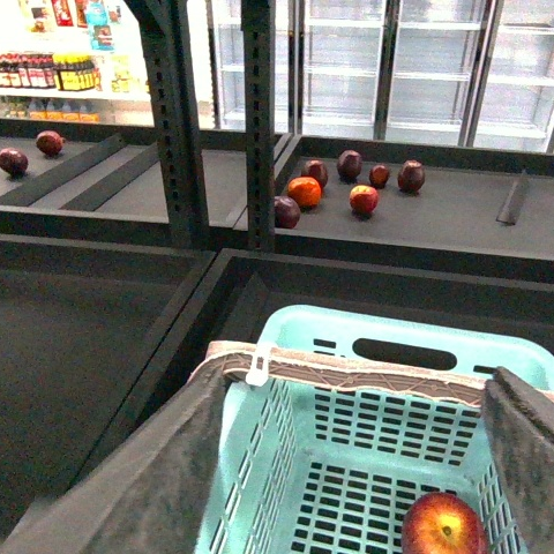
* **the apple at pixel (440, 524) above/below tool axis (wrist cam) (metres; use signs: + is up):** -0.333
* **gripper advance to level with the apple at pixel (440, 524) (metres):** 0.175
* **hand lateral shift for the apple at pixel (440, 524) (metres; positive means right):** 0.111
